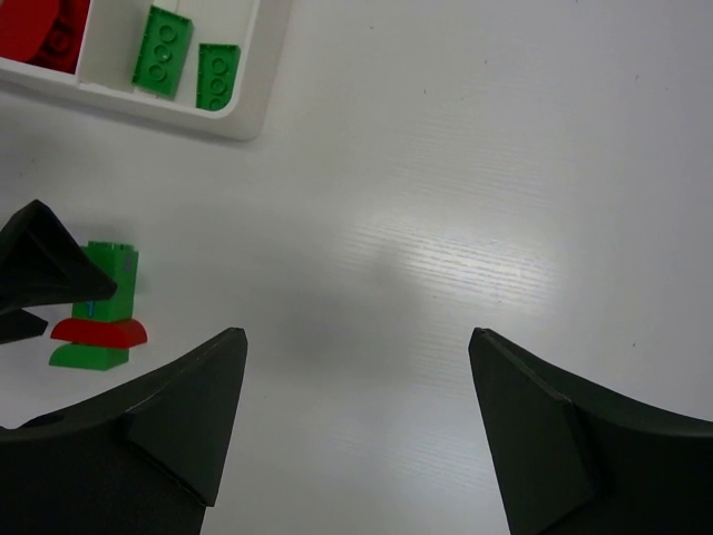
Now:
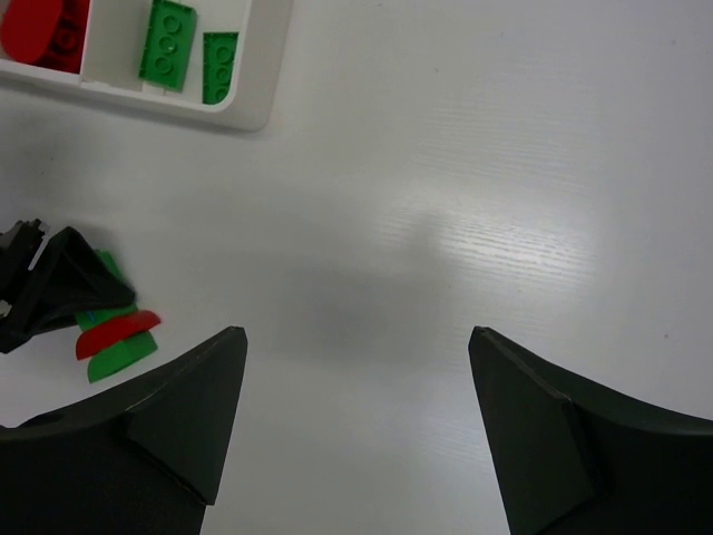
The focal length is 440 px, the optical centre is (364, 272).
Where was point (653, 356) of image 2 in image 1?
[622, 364]
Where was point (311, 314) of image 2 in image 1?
[297, 322]
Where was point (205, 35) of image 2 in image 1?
[201, 46]
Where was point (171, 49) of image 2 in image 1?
[165, 58]
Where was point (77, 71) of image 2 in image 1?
[73, 72]
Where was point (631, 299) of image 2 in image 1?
[602, 310]
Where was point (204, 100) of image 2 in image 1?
[200, 108]
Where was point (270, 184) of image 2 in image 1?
[260, 193]
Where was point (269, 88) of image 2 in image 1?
[263, 100]
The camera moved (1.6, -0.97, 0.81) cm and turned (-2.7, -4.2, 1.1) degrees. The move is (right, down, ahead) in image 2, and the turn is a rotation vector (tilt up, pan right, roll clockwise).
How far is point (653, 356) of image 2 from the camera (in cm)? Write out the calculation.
Match in image 1: (622, 364)
Lens distortion: small
Corrected for the turn = (622, 364) rotated by (2.7, 4.2, -1.1) degrees = (666, 341)
Disparity in y = 341 - 356 = -15 px
Pixels from centre = 341 - 272 = 69 px
Depth = (focal length · move down - pixels from centre · move ahead) / disparity = (440 · (-0.97) - 69 · 0.81) / (-15) = (-426.8 - 55.89) / (-15) = -482.69 / (-15) = 32.2 cm
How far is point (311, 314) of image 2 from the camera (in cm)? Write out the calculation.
Match in image 1: (297, 322)
Lens distortion: small
Corrected for the turn = (297, 322) rotated by (2.7, 4.2, -1.1) degrees = (331, 302)
Disparity in x = 331 - 311 = 20 px
Pixels from centre = 331 - 364 = -33 px
Depth = (focal length · move right - pixels from centre · move ahead) / disparity = (440 · 1.6 - (-33) · 0.81) / 20 = (704 - (-26.73)) / 20 = 730.73 / 20 = 36.5 cm
